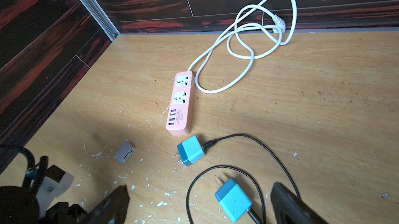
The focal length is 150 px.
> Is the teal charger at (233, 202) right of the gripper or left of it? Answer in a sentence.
To bring the tool in line with the teal charger at (233, 202), nudge it right.
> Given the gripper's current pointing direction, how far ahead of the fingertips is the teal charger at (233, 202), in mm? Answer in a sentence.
Along where the gripper points, the separation between its tips and the teal charger at (233, 202) is 82 mm.
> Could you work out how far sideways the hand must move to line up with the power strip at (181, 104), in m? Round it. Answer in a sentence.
The side offset from the fingertips to the power strip at (181, 104) works out to 0.04 m left.
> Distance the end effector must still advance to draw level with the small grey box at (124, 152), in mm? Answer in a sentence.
Counting only the direction the gripper points, the small grey box at (124, 152) is ahead of the jaw tips by 209 mm.
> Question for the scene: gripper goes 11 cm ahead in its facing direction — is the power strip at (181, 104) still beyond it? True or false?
true
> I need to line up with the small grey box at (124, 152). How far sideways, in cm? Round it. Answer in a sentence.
Compared with the fingertips, the small grey box at (124, 152) sits off to the side by 17 cm left.
